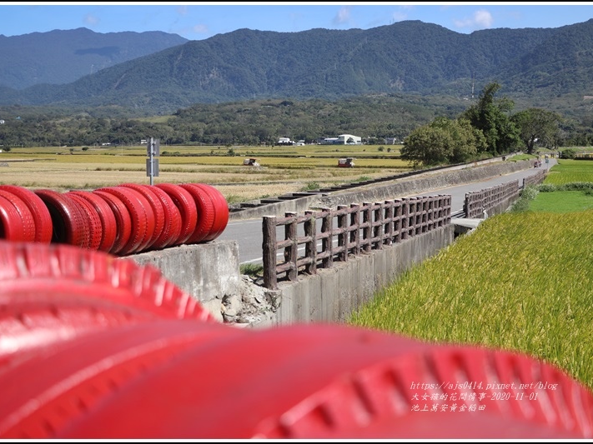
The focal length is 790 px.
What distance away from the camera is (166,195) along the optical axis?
25.5ft

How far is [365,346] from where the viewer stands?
0.84 meters

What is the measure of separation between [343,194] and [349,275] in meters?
14.5

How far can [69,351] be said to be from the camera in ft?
3.45

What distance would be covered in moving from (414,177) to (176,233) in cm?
3577

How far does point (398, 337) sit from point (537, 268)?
486 inches

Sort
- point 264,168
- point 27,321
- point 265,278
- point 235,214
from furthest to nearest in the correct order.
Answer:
point 264,168 > point 235,214 > point 265,278 > point 27,321

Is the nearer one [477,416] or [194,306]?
[477,416]

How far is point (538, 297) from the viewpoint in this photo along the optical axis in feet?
33.4

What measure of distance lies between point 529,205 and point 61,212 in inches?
1113

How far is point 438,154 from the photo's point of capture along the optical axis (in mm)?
70092

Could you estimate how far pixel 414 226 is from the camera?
14.0 meters

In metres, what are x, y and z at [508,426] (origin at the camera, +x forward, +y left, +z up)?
(0.93, -0.25, -0.24)

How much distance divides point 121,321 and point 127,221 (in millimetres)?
5682

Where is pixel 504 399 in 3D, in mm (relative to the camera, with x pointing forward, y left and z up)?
(1036, -274, -234)

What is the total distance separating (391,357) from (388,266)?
11.4 m

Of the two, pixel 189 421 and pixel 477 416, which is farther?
pixel 477 416

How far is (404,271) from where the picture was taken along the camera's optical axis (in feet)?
42.4

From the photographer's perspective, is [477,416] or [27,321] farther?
[27,321]

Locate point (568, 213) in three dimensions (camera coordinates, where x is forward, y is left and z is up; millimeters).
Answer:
(25773, -8923, 274)

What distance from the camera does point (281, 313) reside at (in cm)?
831

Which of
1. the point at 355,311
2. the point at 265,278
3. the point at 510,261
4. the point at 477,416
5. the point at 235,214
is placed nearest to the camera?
the point at 477,416

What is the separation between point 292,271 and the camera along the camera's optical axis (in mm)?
8727
